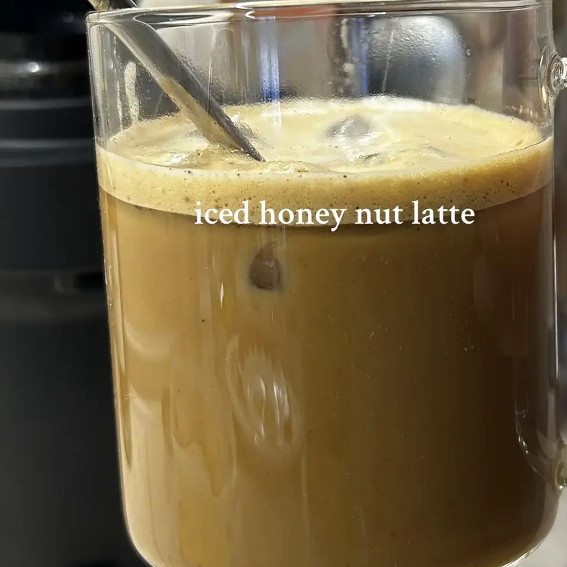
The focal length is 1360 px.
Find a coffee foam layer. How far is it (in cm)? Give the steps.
Location: (331, 158)
Opposite edges: (100, 165), (550, 152)
Size in pixels = √((550 − 100)² + (165 − 152)²) = 450 px
Real size ≈ 8.4 cm
Depth = focal length × real size ÷ size in pixels = 1360 × 8.4 ÷ 450 = 25.4 cm
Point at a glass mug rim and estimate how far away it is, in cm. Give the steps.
Location: (327, 6)
Opposite edges: (87, 16), (548, 1)
Size in pixels = √((548 − 87)² + (16 − 1)²) = 461 px
Real size ≈ 8.5 cm
Depth = focal length × real size ÷ size in pixels = 1360 × 8.5 ÷ 461 = 25.1 cm
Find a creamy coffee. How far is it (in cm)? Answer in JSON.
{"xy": [335, 348], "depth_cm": 25.2}
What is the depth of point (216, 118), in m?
0.258
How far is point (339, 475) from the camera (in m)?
0.257
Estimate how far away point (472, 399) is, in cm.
26.3
